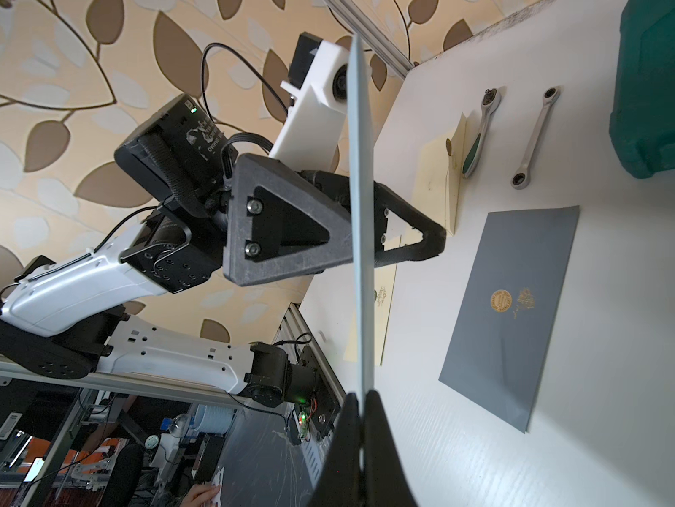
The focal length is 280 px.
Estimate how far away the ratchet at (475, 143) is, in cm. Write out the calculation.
Real size: about 14.6 cm
Opposite edges: (463, 177), (495, 88)
Apparent size = sqrt((495 - 463)^2 + (177 - 88)^2) = 95 px
Depth = focal length * real size / apparent size = 280 * 14.6 / 95 = 43.0 cm
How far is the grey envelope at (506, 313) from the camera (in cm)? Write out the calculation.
Real size: about 21.7 cm
Opposite edges: (482, 406), (534, 210)
Apparent size = sqrt((534 - 482)^2 + (406 - 210)^2) = 203 px
Depth = focal length * real size / apparent size = 280 * 21.7 / 203 = 29.9 cm
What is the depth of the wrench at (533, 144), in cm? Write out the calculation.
Real size: about 14.2 cm
Opposite edges: (517, 189), (556, 86)
Apparent size = sqrt((556 - 517)^2 + (189 - 86)^2) = 110 px
Depth = focal length * real size / apparent size = 280 * 14.2 / 110 = 36.1 cm
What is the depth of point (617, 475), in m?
0.21
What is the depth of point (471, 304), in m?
0.36
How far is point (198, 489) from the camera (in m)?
0.79
